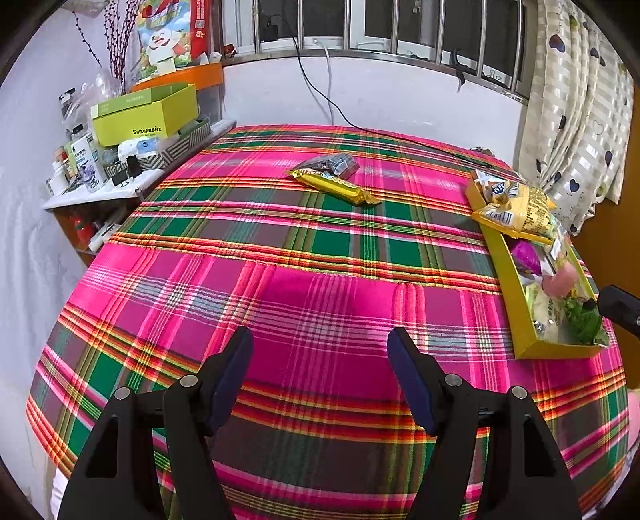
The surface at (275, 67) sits 564 millimeters from the camera.
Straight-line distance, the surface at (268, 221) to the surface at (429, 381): 238 millimeters.
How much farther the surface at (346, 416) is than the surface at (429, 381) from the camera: 66 millimeters.
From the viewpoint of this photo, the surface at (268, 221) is 270 millimeters away.
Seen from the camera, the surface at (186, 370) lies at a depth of 155 millimeters.
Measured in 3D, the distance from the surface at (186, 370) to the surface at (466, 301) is 244 millimeters.
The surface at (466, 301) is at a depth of 196 millimeters.
